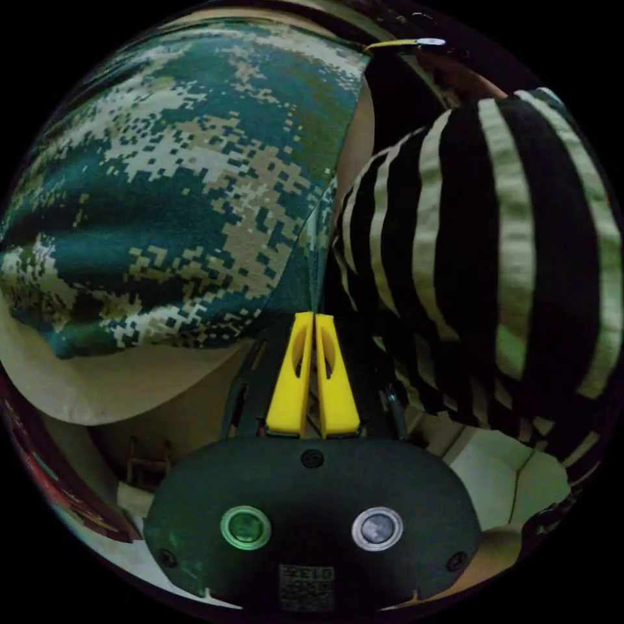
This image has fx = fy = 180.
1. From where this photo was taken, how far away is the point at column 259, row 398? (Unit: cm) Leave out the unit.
6.9
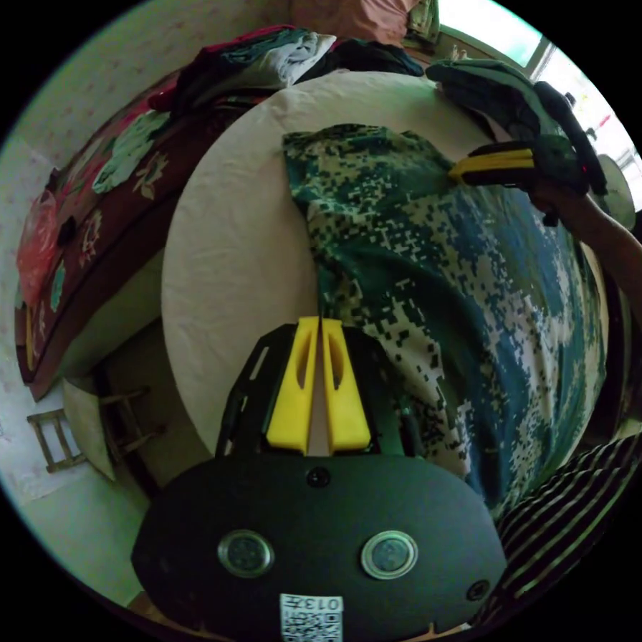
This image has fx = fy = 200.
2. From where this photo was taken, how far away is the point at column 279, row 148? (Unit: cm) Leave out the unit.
22.3
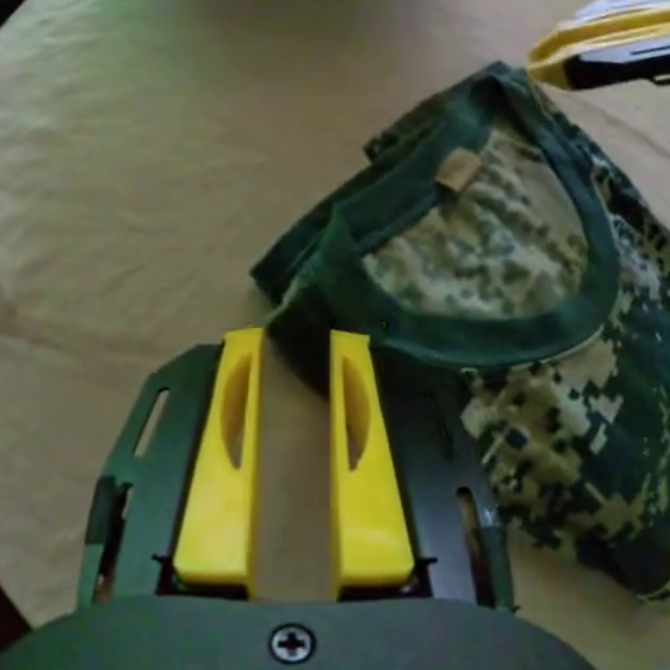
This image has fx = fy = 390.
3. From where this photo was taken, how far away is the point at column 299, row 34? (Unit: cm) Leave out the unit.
24.5
